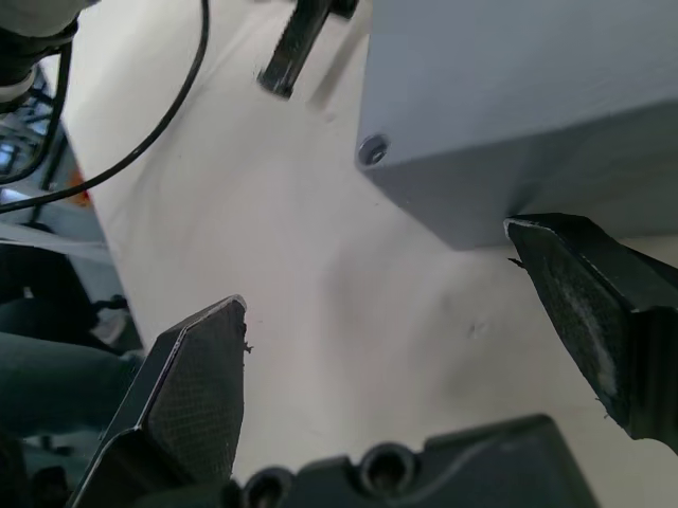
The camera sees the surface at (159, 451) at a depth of 2.5 inches.
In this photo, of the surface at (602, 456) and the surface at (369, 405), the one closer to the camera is the surface at (602, 456).
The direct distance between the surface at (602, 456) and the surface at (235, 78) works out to 8.2 inches.
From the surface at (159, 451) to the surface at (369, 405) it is 2.4 inches.
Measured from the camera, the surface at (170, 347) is 3.0 inches away.
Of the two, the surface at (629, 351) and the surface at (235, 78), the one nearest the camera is the surface at (629, 351).
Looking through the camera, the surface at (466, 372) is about 4.2 inches away.
